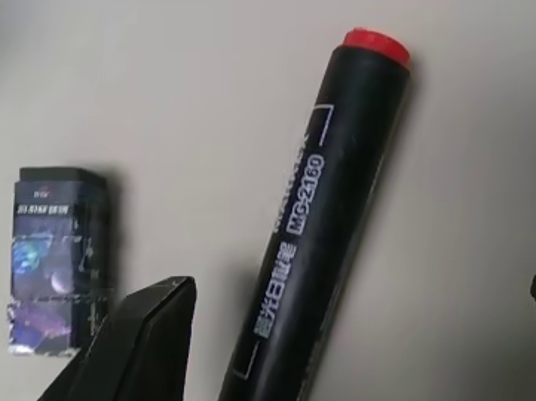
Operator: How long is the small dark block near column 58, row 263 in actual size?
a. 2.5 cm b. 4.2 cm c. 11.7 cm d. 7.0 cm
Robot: b
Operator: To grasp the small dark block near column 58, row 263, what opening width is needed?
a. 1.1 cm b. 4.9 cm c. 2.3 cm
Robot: c
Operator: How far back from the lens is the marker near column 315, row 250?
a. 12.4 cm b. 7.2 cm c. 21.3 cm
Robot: a
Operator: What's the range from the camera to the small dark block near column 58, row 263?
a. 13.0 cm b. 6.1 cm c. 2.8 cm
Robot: a
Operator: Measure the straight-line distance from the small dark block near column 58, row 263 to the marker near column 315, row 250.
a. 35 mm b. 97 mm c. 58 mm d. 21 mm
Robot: c
